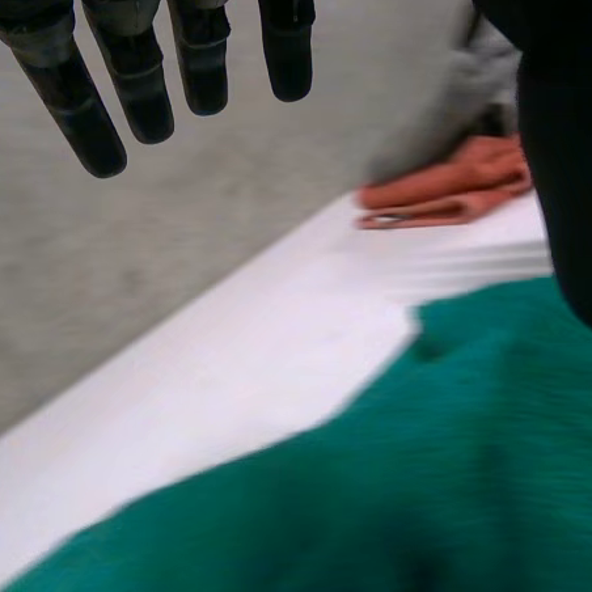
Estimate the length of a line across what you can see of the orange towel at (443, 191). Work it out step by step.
Actual span ≈ 6.6 cm
Opposite edges: (431, 166), (458, 223)
Span in the image = √((458 − 431)² + (223 − 166)²) = 63 px
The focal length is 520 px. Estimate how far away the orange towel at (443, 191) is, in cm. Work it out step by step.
Distance = focal length × actual span / span in the image = 520 × 6.6 / 63 = 54.5 cm
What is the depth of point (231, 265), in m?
0.768
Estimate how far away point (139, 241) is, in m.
0.678
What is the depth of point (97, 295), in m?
0.640
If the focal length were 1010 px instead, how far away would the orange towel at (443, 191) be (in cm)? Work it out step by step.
Distance = focal length × actual span / span in the image = 1010 × 6.6 / 63 = 105.8 cm
